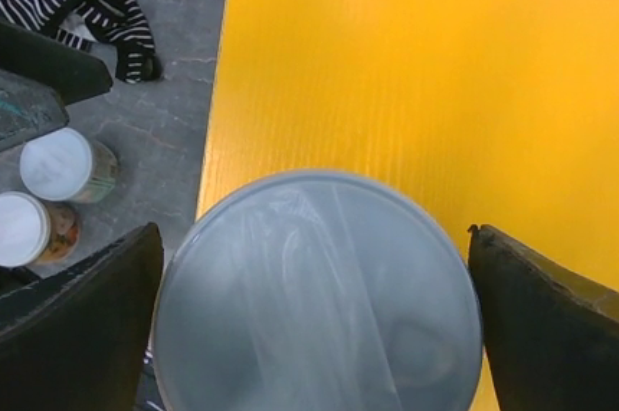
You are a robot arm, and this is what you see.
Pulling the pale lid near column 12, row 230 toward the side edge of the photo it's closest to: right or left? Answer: Left
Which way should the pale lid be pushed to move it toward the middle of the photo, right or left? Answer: Right
